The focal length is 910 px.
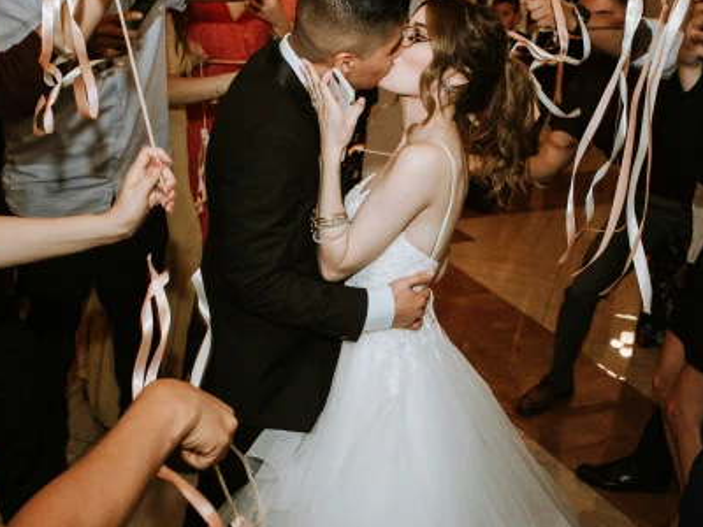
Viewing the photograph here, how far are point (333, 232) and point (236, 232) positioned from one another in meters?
0.22

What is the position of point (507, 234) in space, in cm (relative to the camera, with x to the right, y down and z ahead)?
(97, -18, 566)

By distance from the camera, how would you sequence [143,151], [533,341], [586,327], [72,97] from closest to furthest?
[143,151], [72,97], [586,327], [533,341]

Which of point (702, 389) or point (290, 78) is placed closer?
point (290, 78)

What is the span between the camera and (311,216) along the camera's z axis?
6.90 ft

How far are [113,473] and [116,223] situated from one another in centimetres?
58

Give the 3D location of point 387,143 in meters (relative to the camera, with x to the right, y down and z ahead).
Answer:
(0.19, -0.63, 4.70)

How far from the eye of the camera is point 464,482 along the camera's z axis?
2106 mm

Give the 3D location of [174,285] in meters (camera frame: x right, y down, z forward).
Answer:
(-0.66, 0.08, 3.42)

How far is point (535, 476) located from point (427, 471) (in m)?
0.40

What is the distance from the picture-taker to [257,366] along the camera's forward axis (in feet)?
7.08

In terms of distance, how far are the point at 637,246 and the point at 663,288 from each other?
9.10 feet

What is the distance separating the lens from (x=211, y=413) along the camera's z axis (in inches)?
51.1

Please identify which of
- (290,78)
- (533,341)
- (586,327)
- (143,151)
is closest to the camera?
(143,151)

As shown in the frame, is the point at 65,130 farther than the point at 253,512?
Yes

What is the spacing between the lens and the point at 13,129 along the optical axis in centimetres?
261

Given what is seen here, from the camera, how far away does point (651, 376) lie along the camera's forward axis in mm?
4096

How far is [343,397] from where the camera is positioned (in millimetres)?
2175

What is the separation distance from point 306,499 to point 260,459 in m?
0.18

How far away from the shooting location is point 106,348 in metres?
3.40

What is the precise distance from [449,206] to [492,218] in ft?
12.5

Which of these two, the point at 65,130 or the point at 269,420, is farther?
the point at 65,130

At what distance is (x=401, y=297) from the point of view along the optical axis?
215 cm
